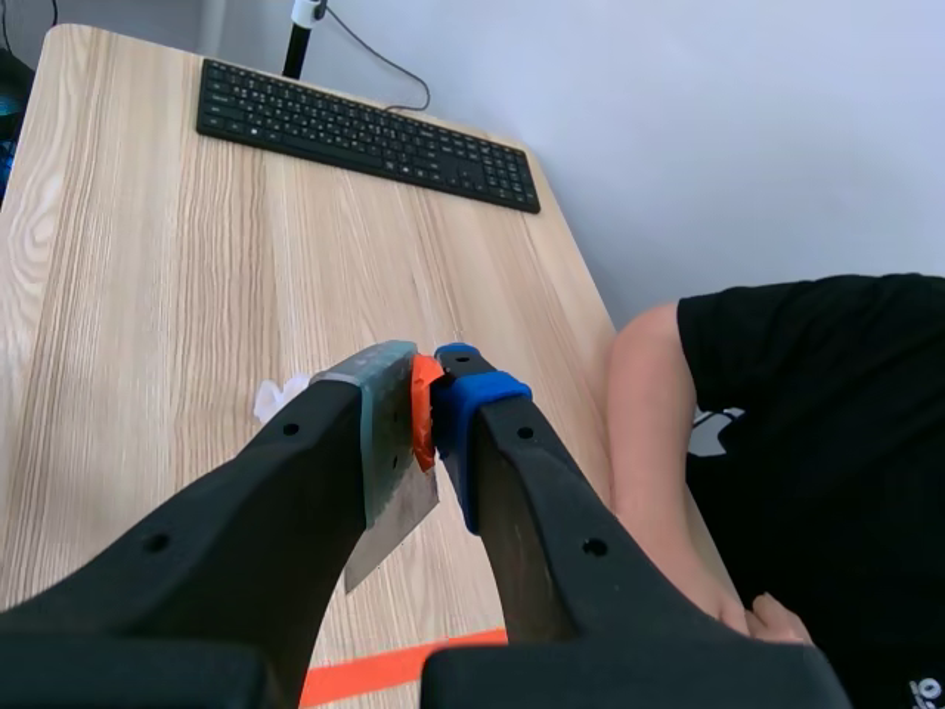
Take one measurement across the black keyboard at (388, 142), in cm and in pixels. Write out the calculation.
Real size ≈ 40.8 cm
Edge pixels: (200, 95), (532, 178)
Size in the image = √((532 − 200)² + (178 − 95)²) = 342 px
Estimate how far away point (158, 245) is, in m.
0.48
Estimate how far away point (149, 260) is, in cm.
47.0
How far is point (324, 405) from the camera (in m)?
0.10
